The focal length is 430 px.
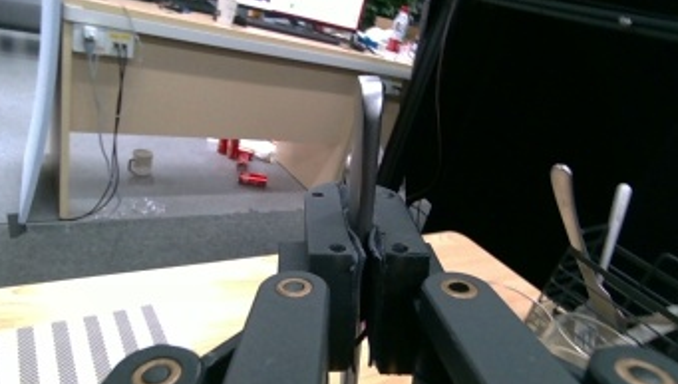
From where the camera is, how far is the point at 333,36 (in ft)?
6.572

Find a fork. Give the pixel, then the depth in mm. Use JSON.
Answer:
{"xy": [370, 146], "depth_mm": 86}

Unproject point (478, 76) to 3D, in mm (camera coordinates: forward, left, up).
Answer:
(1466, -460, 383)

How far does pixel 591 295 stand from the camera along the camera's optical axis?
1.384ft

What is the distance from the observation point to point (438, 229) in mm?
1661

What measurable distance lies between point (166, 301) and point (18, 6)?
3479 mm

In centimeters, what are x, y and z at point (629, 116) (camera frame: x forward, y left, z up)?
(112.4, -72.6, 18.9)

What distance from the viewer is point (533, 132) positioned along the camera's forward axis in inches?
52.33

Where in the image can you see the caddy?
(647, 295)

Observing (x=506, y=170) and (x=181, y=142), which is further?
(x=181, y=142)

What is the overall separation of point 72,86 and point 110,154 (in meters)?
0.320

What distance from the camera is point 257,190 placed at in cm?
208.9

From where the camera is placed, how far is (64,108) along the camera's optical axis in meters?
1.290

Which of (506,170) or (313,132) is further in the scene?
(313,132)

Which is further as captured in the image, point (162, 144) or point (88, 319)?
point (162, 144)

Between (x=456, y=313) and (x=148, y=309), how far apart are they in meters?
0.362

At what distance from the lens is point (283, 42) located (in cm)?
160.0

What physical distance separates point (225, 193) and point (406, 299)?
1946 mm

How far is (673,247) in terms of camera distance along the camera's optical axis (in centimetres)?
104.7
